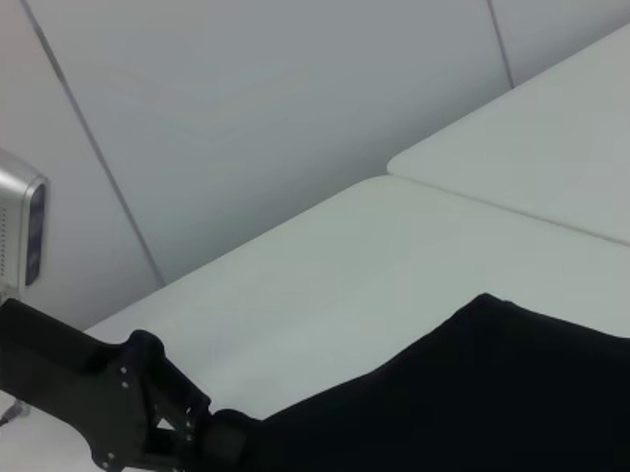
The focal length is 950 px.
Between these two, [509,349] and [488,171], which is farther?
[488,171]

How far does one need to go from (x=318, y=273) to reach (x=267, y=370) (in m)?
0.12

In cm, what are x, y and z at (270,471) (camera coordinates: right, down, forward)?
(-2.3, 12.5, 50.7)

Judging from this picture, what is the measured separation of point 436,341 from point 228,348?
16.6 centimetres

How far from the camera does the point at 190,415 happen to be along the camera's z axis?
0.50 meters

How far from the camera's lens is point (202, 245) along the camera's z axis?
0.87m

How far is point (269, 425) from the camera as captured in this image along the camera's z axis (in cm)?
54.7

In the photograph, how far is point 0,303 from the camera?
1.634 ft

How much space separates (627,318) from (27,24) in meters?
0.51

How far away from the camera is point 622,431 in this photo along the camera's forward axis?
0.44 m

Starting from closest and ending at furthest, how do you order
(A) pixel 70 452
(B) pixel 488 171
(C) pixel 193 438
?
(C) pixel 193 438 < (A) pixel 70 452 < (B) pixel 488 171

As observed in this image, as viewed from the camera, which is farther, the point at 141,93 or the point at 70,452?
the point at 141,93

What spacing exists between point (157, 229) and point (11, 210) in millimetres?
327

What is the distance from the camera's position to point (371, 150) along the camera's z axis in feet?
2.98

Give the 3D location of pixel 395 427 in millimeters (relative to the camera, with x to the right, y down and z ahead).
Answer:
(43, 101, 505)

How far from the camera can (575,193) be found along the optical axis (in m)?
0.68

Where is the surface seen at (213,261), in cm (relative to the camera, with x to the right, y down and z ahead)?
(-8.6, 2.2, 81.6)

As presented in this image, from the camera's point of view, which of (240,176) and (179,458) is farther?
(240,176)

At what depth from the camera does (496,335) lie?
549mm

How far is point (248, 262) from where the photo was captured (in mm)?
787

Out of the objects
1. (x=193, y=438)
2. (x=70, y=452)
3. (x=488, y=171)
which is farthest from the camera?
(x=488, y=171)

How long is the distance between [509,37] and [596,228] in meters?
0.36

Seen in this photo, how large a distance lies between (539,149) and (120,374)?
1.405 feet
